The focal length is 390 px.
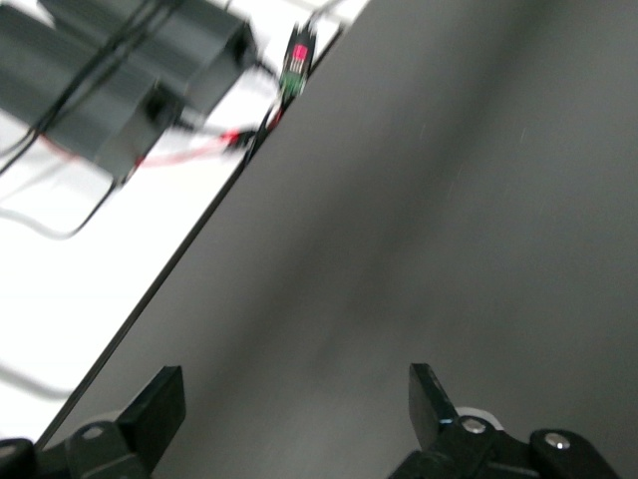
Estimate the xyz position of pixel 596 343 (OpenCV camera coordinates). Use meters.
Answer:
(0.263, 0.096, 0.367)

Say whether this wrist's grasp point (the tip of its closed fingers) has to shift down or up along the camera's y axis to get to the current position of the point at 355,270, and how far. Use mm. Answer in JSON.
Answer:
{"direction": "up", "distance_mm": 34}

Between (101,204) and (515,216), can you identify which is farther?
(101,204)

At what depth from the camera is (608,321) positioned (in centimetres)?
37.1

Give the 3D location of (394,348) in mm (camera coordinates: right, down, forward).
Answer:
(71, 103, 379)

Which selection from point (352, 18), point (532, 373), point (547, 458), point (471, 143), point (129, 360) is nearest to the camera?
point (547, 458)

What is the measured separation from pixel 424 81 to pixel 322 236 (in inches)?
8.89

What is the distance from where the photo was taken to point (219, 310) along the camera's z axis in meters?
0.403

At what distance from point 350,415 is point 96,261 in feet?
1.055

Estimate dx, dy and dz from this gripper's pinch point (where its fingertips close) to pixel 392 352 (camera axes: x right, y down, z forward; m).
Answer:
(0.079, 0.044, 0.214)

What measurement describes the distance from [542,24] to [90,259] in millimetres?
604

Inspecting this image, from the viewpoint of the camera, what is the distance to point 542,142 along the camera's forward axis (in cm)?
42.7

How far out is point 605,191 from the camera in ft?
1.332

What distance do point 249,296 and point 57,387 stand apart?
220 millimetres

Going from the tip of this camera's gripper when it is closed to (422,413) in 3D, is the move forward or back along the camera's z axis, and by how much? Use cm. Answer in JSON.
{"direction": "back", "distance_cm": 3.4}

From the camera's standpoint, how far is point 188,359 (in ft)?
1.284

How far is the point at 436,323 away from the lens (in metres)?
0.383

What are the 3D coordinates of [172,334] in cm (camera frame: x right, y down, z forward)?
(-15.5, 9.4, 39.9)

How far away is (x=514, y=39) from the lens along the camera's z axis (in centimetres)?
46.6

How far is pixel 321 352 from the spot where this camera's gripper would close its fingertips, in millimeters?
224

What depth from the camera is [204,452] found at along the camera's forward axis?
1.203ft

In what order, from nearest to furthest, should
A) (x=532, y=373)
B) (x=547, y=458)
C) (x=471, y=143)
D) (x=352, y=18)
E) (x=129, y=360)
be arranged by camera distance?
(x=547, y=458), (x=532, y=373), (x=129, y=360), (x=471, y=143), (x=352, y=18)

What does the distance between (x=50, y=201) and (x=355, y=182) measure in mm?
362

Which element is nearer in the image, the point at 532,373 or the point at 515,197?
the point at 532,373

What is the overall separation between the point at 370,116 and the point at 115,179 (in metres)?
0.302

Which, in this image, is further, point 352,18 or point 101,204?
point 352,18

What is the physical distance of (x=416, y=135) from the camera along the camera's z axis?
17.33 inches
